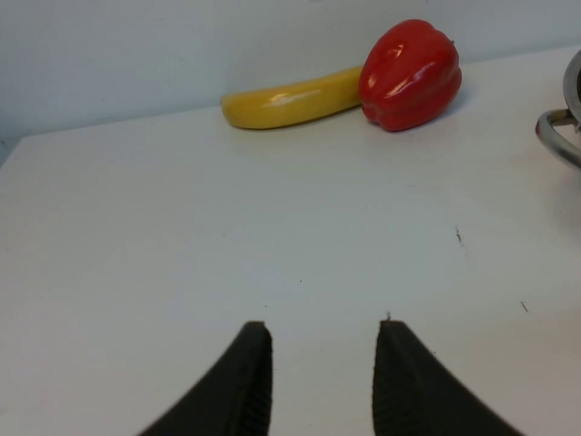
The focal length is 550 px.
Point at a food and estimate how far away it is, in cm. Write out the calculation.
Position in the image: (410, 73)
Endpoints: (375, 122), (443, 34)
Span in pixels = √((443 - 375)² + (122 - 34)²) = 111 px
Physical span ≈ 8.8 cm
Distance = focal length × physical span / span in pixels = 550 × 8.8 / 111 = 43.6 cm
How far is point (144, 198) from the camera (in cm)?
44.3
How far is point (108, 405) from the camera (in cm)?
29.0
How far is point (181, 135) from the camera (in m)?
0.521
